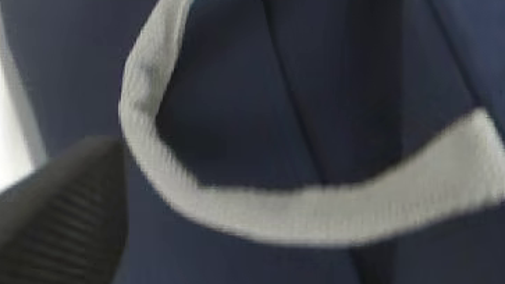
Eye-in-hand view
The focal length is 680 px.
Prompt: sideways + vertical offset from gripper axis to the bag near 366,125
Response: 2 mm to the right / 26 mm down.

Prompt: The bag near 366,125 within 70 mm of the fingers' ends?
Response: Nope.

